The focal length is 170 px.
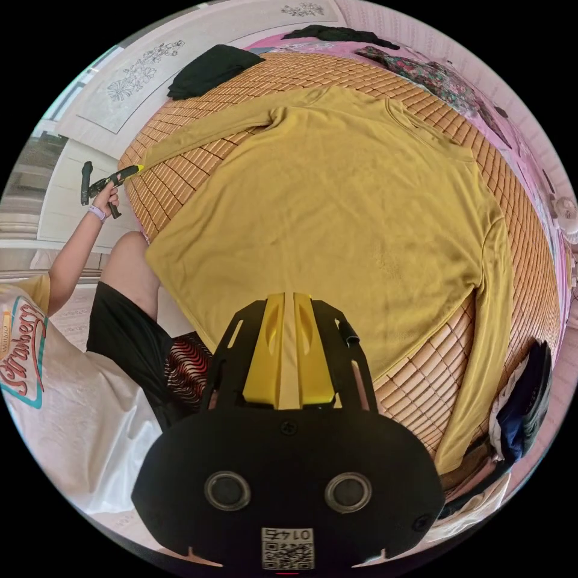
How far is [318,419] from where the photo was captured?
0.045 metres

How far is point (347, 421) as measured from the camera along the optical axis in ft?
0.144

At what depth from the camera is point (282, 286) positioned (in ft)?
0.654

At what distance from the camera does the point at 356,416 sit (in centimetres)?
4.5
